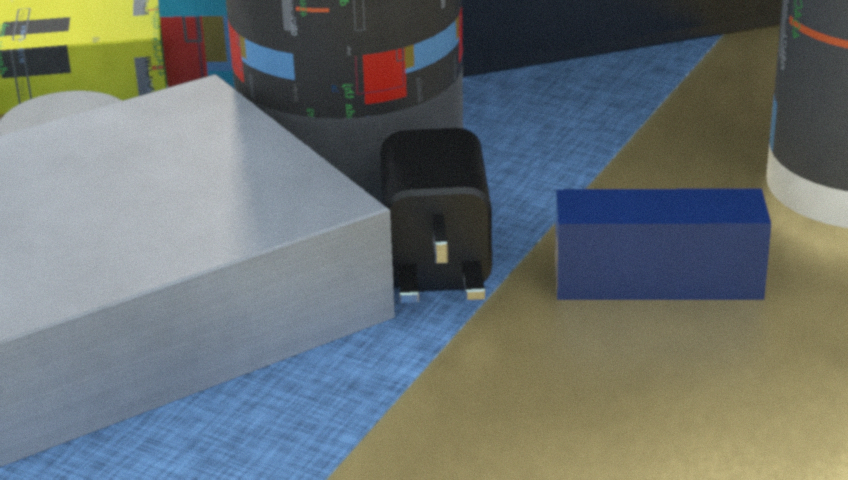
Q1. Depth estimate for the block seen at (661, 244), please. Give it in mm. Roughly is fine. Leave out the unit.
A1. 555

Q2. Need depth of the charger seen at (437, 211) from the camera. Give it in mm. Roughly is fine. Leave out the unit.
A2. 554

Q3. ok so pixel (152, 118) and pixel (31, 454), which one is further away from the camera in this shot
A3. pixel (152, 118)

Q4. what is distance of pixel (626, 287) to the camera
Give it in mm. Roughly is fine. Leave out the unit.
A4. 564

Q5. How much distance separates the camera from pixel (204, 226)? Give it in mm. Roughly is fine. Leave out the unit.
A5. 529

